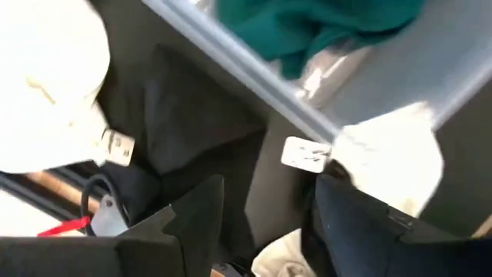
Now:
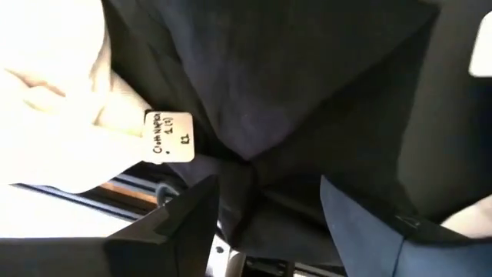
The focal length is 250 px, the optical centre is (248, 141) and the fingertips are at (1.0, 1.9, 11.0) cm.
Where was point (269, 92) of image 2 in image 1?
[185, 140]
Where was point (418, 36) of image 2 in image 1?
[257, 134]
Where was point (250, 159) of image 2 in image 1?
[162, 175]
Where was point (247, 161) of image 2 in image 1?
[160, 176]
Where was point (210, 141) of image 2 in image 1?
[141, 158]
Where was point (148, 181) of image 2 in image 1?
[80, 177]
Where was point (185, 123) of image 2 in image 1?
[129, 143]
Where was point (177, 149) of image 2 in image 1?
[120, 157]
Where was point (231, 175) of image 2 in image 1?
[145, 182]
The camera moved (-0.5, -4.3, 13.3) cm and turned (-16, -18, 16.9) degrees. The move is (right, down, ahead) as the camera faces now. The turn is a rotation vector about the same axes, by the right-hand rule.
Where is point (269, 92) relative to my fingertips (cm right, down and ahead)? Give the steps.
In image 1: (185, 140)
Lens distortion: small
Without the rotation = (185, 140) rotated by (16, 18, -16.9) degrees = (255, 77)
Disparity in y = 77 - 92 = -15 px
Pixels from centre = 77 - 141 = -64 px
Depth = (focal length · move down - pixels from centre · move ahead) / disparity = (250 · (-4.3) - (-64) · 13.3) / (-15) = (-1075 - (-851.2)) / (-15) = -223.8 / (-15) = 14.9 cm
Right of the camera = (x - centre x) · depth / focal length = (269 - 248) · 14.9 / 250 = 1.3 cm
Down from the camera = (y - centre y) · depth / focal length = (92 - 141) · 14.9 / 250 = -2.9 cm
Offset = (right, down, depth) - fingertips = (1.3, -2.9, 14.9) - (1.0, 1.9, 11.0) = (0.3, -4.8, 3.9) cm
Is that point where the fingertips would close? no
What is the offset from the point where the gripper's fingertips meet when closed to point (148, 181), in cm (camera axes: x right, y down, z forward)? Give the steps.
In image 1: (80, 177)
Lens distortion: small
Without the rotation = (80, 177) rotated by (16, 18, -16.9) degrees = (183, 137)
Disparity in y = 137 - 181 = -44 px
Pixels from centre = 137 - 141 = -4 px
Depth = (focal length · move down - pixels from centre · move ahead) / disparity = (250 · (-4.3) - (-4) · 13.3) / (-44) = (-1075 - (-53.2)) / (-44) = -1021.8 / (-44) = 23.2 cm
Right of the camera ≈ -9.3 cm
Down from the camera ≈ 3.9 cm
Offset = (right, down, depth) - fingertips = (-9.3, 3.9, 23.2) - (1.0, 1.9, 11.0) = (-10.3, 2.0, 12.2) cm
Is that point where the fingertips would close? no
